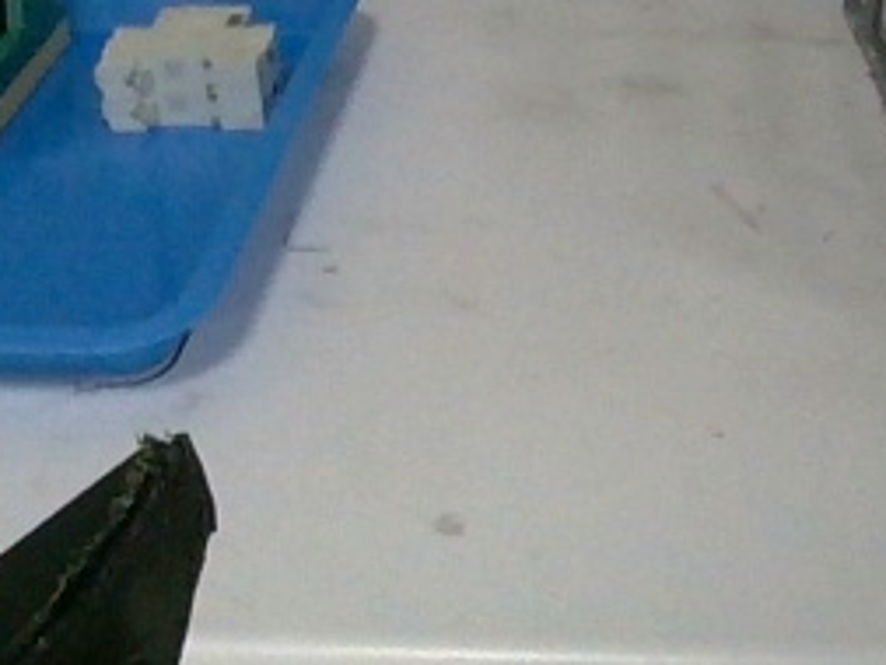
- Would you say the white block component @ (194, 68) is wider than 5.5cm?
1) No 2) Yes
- 2
